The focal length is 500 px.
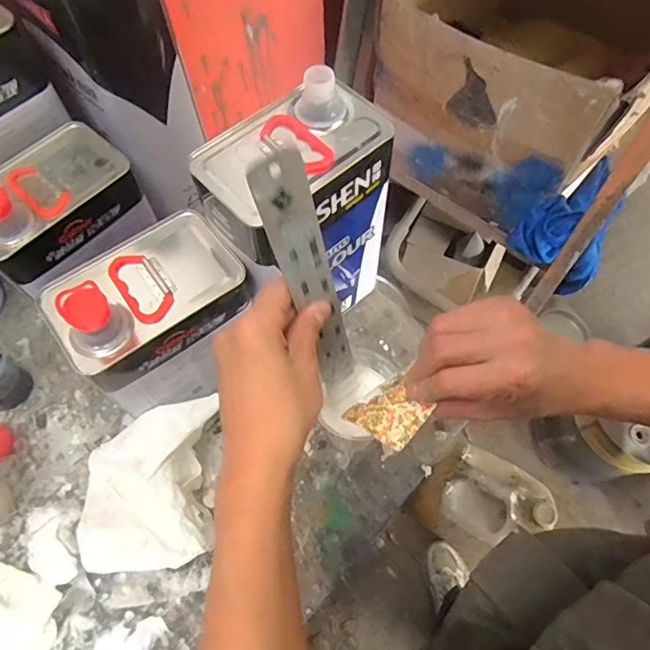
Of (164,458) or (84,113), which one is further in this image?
(84,113)

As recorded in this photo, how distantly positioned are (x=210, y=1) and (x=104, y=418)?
522 millimetres

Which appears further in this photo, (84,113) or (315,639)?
(315,639)

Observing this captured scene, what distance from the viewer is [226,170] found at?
1.398 ft

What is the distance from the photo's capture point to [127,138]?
0.56 meters

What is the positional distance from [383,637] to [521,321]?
118.8cm

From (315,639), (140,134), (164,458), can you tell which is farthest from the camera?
(315,639)

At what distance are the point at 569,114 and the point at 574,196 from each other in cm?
25.0

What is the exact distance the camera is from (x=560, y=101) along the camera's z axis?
62.6 centimetres

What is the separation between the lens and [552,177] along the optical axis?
0.73m

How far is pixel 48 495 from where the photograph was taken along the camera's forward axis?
1.787ft

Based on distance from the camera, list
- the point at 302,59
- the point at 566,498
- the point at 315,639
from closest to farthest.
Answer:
the point at 302,59
the point at 315,639
the point at 566,498

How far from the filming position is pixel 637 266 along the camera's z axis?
5.478 feet

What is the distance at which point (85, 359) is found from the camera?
0.42 meters

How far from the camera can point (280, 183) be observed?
26.2 centimetres

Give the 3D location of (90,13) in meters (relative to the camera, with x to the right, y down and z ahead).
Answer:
(-0.247, -0.328, 0.522)

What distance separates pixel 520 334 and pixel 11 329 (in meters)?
0.63

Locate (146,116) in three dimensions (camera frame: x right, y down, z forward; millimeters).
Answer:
(-199, -234, 554)

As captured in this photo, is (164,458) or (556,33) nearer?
(164,458)

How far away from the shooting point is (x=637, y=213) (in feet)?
5.64

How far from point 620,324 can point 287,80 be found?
1.30m

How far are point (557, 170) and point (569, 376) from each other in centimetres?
49.7

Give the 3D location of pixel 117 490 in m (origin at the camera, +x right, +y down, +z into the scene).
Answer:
(-0.213, 0.170, 0.509)
